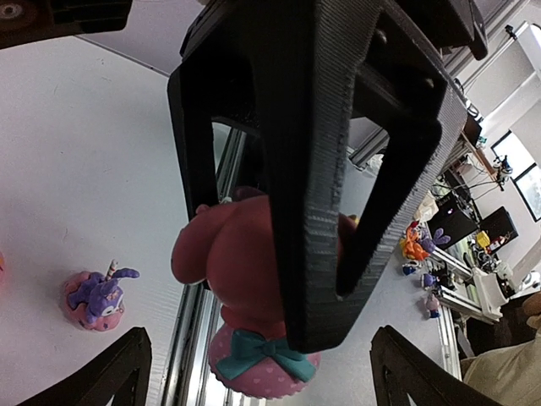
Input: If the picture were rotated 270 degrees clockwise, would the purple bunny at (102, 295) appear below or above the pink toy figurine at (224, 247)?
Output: below
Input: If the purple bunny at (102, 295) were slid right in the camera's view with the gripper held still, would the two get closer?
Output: yes
